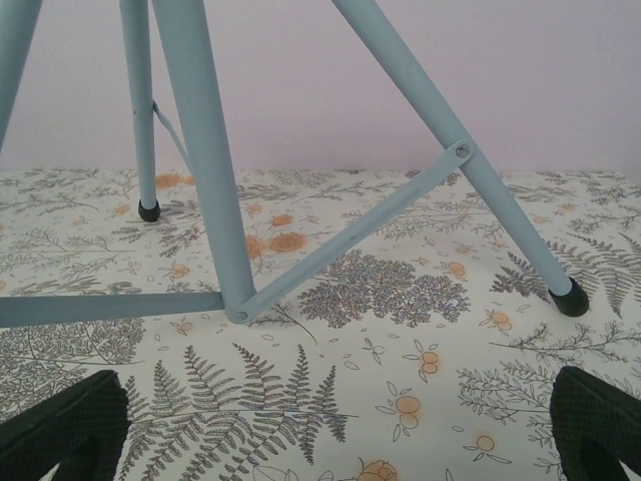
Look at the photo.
Relative to point [1, 126], how far back does point [488, 355] sit (inches)? Format: JSON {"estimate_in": 5.5}
Could you work out the distance between point [435, 276] and point [587, 311] (inches)? Format: JSON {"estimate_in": 4.1}
From this vantage point, how far off is point [435, 276] (inches)? Format: JSON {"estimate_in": 12.8}
Is point [501, 407] less than 6 in away from where the picture was taken? Format: JSON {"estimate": false}
Please tell me whether point [347, 97] or point [587, 311] is farther from the camera. Format: JSON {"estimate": "point [347, 97]"}
What's the distance between point [347, 97] and point [1, 126] (inches)? Format: JSON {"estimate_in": 14.5}
What's the range from the camera to point [313, 389] (inches)? Format: JSON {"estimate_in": 9.7}
